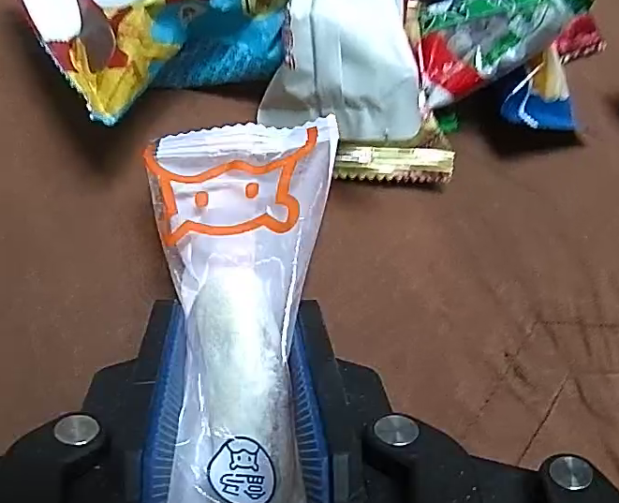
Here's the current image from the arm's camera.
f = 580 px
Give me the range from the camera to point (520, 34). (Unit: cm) The depth is 19.1 cm.
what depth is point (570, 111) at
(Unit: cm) Point (570, 111) sits about 21.4 cm away.
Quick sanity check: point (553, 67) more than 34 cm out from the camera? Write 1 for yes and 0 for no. 0
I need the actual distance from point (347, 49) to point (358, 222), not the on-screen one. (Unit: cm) Roughly 5.7 cm.
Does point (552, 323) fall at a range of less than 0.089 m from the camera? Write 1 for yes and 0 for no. 0
